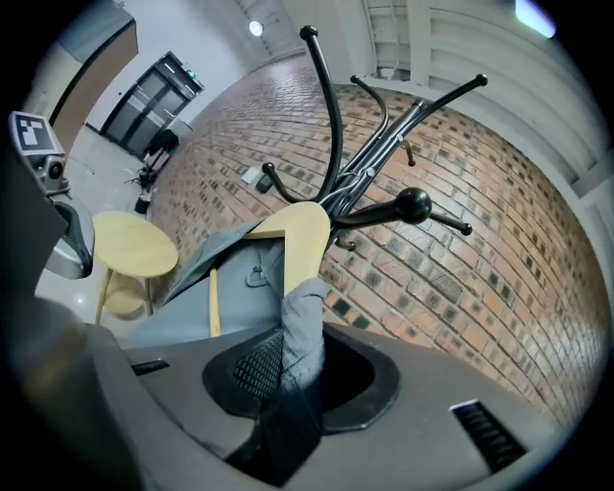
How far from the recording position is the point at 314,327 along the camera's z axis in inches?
3.37

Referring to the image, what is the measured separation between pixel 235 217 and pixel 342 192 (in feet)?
2.162

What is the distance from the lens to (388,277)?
0.371 meters

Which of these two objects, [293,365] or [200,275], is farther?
[200,275]

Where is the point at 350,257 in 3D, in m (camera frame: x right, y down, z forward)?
(0.142, 0.046, 0.426)

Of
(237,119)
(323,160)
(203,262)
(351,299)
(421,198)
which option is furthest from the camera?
(237,119)

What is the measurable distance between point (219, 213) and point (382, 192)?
822 mm

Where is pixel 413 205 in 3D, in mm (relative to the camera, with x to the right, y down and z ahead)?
(57, -19, 64)

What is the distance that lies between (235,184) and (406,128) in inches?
33.94

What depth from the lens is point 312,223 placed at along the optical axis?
0.121m

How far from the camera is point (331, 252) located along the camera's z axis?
451 millimetres

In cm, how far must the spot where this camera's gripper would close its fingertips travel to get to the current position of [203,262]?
11.6

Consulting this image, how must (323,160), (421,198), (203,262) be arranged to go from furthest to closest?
(323,160) > (203,262) > (421,198)

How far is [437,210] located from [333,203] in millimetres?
453

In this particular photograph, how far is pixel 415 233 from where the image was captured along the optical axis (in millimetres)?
374

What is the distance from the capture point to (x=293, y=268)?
4.29 inches

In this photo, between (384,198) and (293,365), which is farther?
(384,198)

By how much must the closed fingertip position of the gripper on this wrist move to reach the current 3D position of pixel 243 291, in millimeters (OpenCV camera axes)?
(-53, -4, 28)

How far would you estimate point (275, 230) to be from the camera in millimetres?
134

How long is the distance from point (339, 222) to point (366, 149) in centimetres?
14.3

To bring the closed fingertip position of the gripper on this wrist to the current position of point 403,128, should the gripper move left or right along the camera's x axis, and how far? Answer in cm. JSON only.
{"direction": "right", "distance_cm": 15.9}

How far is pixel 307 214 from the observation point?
0.420 feet

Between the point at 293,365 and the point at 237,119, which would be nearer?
the point at 293,365

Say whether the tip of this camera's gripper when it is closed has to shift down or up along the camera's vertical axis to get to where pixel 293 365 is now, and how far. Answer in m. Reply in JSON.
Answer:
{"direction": "down", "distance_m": 0.025}

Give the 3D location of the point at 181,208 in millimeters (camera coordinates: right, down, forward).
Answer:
(-1087, -301, 1052)

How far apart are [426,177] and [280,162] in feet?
2.152

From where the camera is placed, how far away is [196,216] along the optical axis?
882 mm
